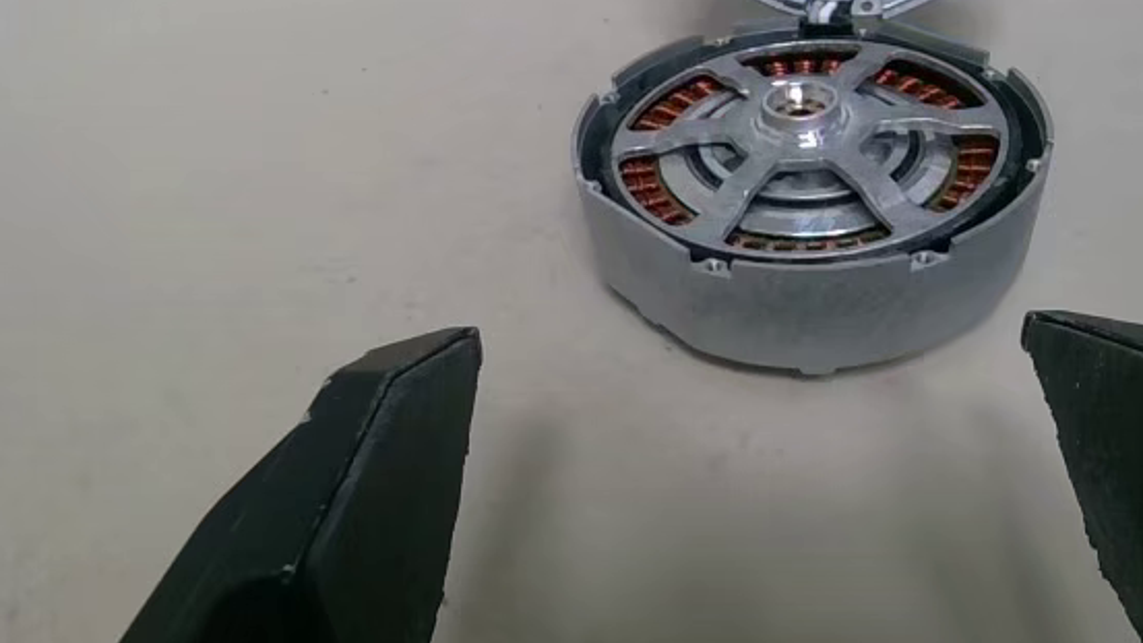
[request] Assuming x increases rightward, does the round silver motor housing have a larger x-coordinate than the image's centre pixel? Answer in JSON.
[reply] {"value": "yes"}
[request] Mirror this picture across its vertical midline: is the round silver motor housing now right or left of centre? Answer in JSON.
[reply] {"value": "left"}
